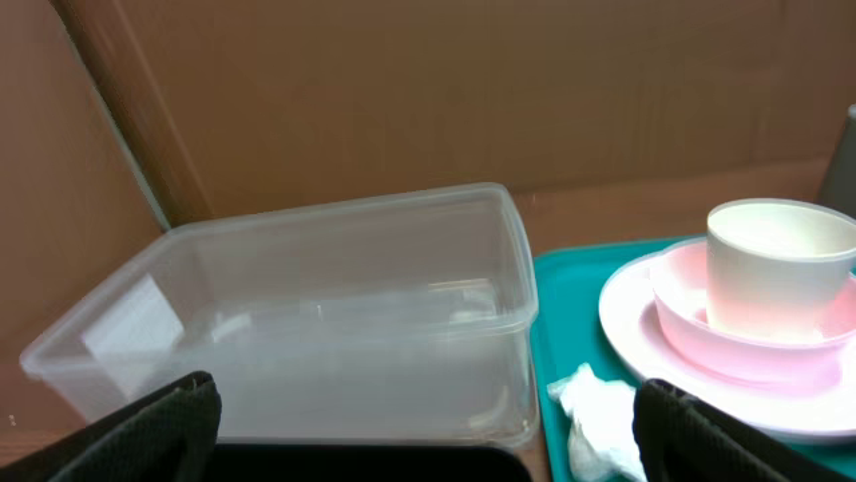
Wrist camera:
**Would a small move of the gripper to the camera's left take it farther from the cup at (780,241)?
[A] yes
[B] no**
[A]

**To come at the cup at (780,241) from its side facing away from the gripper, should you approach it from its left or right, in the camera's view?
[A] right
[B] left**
[A]

